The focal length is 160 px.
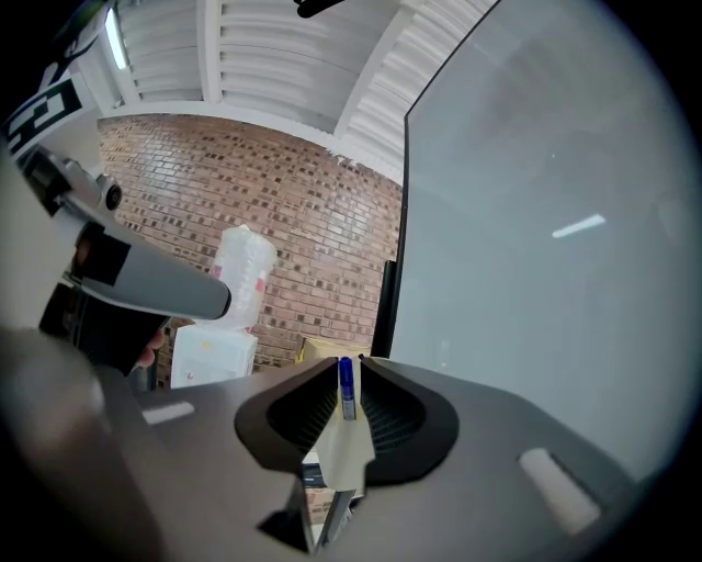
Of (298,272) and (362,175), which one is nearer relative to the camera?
(298,272)

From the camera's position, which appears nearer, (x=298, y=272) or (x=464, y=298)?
(x=464, y=298)

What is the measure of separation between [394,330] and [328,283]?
2.899ft

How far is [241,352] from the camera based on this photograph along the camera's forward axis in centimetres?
52.4

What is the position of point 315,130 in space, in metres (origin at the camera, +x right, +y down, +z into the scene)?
(-0.344, -1.462, 1.295)

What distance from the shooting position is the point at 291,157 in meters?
1.15

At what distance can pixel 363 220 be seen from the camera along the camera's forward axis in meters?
1.31

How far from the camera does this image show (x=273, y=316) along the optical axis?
3.048 ft

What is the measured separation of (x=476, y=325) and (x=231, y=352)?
707 millimetres

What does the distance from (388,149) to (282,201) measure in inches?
56.83

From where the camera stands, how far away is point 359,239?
126.3 cm

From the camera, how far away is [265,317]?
2.988 ft

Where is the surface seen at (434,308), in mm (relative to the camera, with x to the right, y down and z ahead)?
(103, 37, 187)

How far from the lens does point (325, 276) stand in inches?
43.57

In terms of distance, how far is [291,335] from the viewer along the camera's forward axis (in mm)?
948

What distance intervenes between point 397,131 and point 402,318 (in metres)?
2.02

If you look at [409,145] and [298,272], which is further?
[298,272]
